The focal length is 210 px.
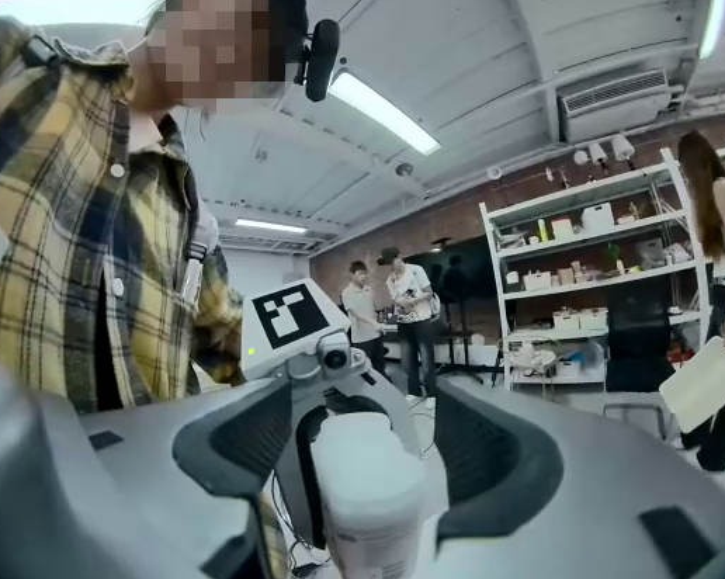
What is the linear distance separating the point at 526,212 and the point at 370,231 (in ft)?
8.970

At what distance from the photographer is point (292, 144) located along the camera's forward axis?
6.506ft

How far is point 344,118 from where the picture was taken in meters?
1.735

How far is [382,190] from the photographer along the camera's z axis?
326.1cm

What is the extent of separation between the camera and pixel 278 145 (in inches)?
77.11

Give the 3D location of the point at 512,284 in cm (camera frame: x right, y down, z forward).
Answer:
(152.1, -3.5, 191.1)

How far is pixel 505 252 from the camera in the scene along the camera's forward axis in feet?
6.158

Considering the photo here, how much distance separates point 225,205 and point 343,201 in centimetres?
199.3

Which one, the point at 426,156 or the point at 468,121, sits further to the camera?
the point at 426,156

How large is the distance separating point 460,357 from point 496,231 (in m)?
1.782

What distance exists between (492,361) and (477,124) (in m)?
2.937

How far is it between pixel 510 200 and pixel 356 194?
2312 millimetres

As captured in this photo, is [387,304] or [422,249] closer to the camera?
[422,249]

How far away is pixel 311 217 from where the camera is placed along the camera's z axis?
3952 mm

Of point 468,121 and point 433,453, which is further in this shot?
point 468,121

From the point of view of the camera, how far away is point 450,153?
94.15 inches

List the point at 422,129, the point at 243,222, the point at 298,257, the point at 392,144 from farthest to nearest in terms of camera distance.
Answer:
1. the point at 298,257
2. the point at 243,222
3. the point at 392,144
4. the point at 422,129

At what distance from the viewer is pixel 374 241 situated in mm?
4030

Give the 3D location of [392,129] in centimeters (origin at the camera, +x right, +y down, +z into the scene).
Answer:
(26.8, -138.2, 155.9)

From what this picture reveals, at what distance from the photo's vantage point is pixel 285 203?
3.294 m

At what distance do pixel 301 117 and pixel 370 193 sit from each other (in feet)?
6.020

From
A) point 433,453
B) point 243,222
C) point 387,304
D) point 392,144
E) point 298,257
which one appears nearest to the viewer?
point 433,453

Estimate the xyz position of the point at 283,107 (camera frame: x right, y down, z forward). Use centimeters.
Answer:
(-71.9, -163.9, 147.5)
